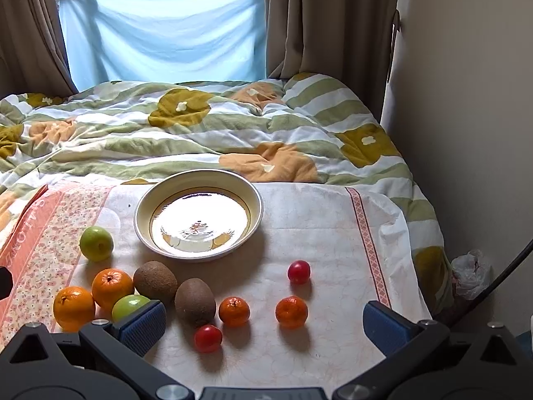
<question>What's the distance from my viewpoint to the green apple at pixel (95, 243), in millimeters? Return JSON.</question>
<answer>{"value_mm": 409}</answer>
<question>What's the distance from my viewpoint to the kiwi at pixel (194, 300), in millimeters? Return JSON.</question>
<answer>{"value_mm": 359}</answer>
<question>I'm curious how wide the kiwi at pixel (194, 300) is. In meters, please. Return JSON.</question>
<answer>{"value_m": 0.049}</answer>
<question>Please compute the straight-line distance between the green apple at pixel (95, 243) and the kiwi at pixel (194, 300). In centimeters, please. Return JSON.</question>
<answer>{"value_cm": 18.3}</answer>
